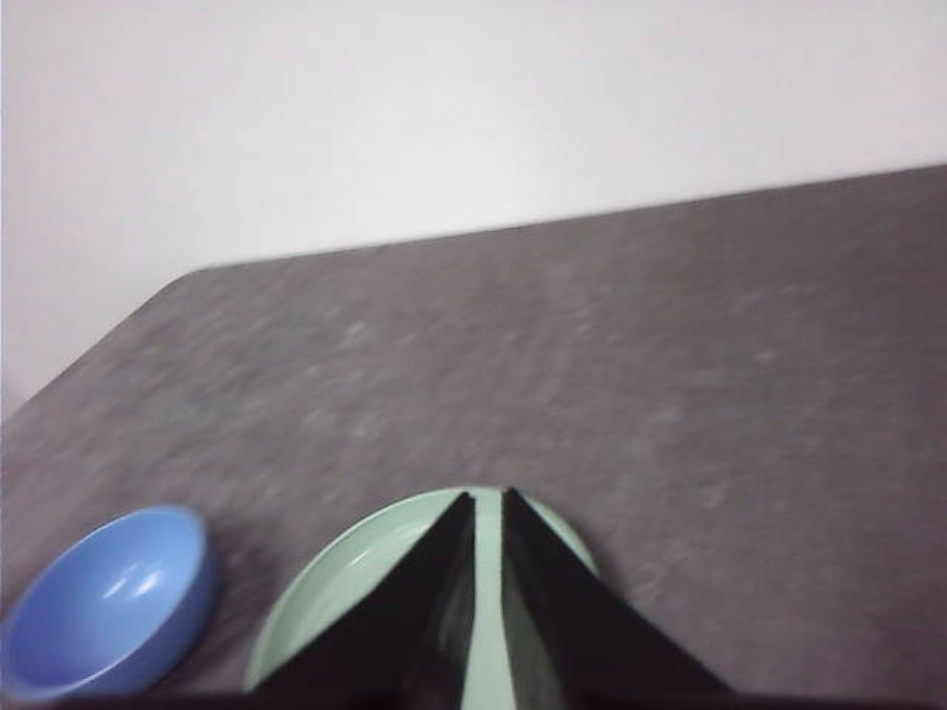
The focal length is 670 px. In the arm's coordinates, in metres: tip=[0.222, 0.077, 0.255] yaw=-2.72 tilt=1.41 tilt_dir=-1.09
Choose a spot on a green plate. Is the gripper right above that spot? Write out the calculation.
Green plate: pixel (348, 585)
Going straight down, the gripper lands: below the image
Offset right in the image ≈ -0.168 m
Offset up in the image ≈ 0.197 m
Image right, in the arm's axes = (cos(yaw), sin(yaw)) = (cos(-2.72), sin(-2.72)) = (-0.912, -0.409)
Image up, in the arm's axes = (-sin(yaw), cos(yaw)) = (0.409, -0.912)
Move = offset right × image right + offset up × image up = -0.168 × (-0.912, -0.409) + 0.197 × (0.409, -0.912) = (0.234, -0.111) m
Goal = tip + move = (0.222, 0.077) + (0.234, -0.111) = (0.456, -0.034) m
Distance to move = √(0.234² + (-0.111)²) = 0.259 m
Lined up (within 0.02 m)? 0.259 ≥ 0.02, so no
